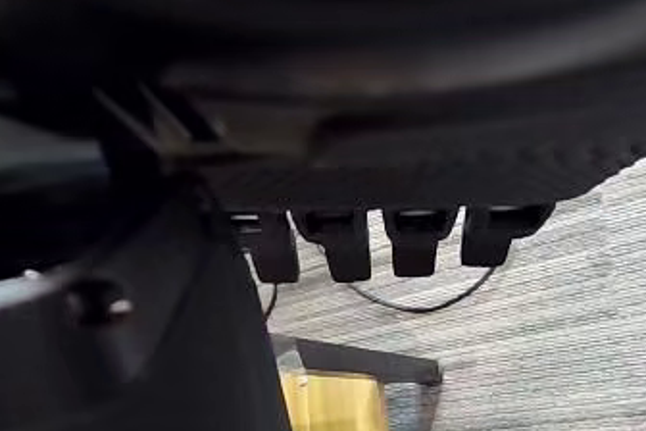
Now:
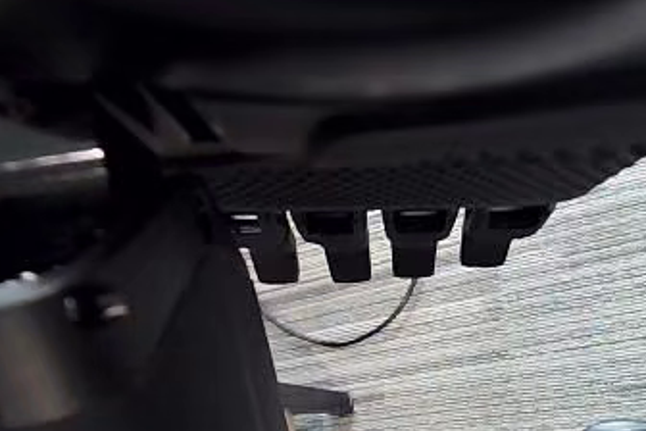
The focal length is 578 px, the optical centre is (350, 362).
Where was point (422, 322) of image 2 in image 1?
[517, 282]
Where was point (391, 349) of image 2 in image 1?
[483, 312]
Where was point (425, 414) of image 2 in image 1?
[523, 381]
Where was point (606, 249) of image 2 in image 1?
out of view
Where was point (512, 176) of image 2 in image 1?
on the gripper
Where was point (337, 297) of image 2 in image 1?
hidden
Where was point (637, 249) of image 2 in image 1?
out of view
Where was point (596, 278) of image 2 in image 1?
out of view
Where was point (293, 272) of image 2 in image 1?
on the gripper
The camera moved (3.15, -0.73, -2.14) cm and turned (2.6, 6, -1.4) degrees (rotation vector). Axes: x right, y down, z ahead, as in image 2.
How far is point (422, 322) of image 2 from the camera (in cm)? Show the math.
Same point in image 1: (517, 282)
Lens distortion: small
Without the rotation = (517, 282) rotated by (-2.6, -6, 1.4) degrees = (454, 313)
Parallax in x = 454 - 422 = 32 px
Pixels from centre = 454 - 350 = 104 px
Depth = (focal length * move right - pixels from centre * move ahead) / parallax = (578 * 3.15 - 104 * (-2.14)) / 32 = (1820.7 - (-222.56)) / 32 = 2043.26 / 32 = 63.9 cm
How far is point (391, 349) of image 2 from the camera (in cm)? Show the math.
Same point in image 1: (483, 312)
Lens distortion: small
Without the rotation = (483, 312) rotated by (-2.6, -6, 1.4) degrees = (421, 341)
Parallax in x = 421 - 391 = 30 px
Pixels from centre = 421 - 350 = 71 px
Depth = (focal length * move right - pixels from centre * move ahead) / parallax = (578 * 3.15 - 71 * (-2.14)) / 30 = (1820.7 - (-151.94)) / 30 = 1972.64 / 30 = 65.8 cm
